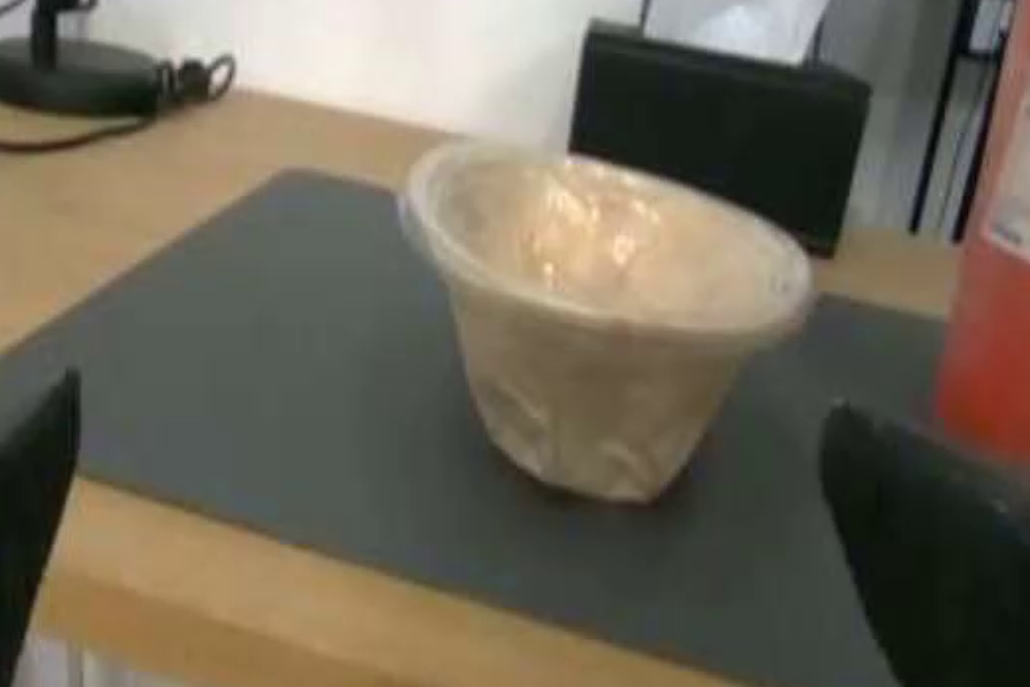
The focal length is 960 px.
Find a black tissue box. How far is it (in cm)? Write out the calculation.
Pixel: (761, 133)
Endpoints: (574, 106), (855, 166)
Apparent size = √((855 − 574)² + (166 − 106)²) = 287 px
True size ≈ 19.6 cm
Depth = focal length × true size / apparent size = 960 × 19.6 / 287 = 65.6 cm
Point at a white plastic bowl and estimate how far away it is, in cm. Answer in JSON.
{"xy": [575, 262], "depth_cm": 43.4}
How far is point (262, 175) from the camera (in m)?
0.660
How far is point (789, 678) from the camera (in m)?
0.281
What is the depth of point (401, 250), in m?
0.557
